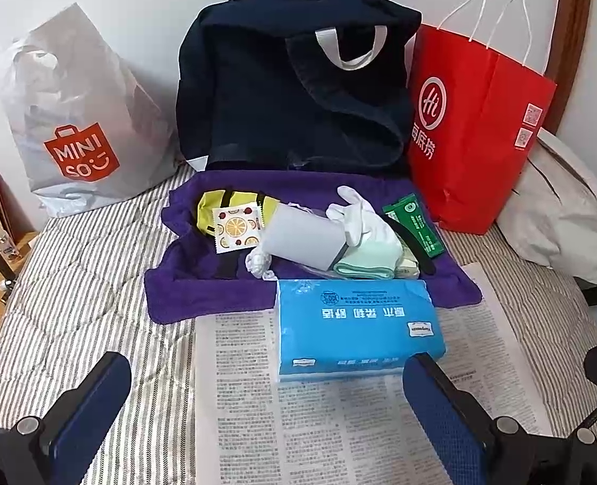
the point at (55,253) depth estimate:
37.8 centimetres
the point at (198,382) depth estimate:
28.3 centimetres
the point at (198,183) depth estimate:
45.0 centimetres
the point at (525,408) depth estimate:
27.4 centimetres
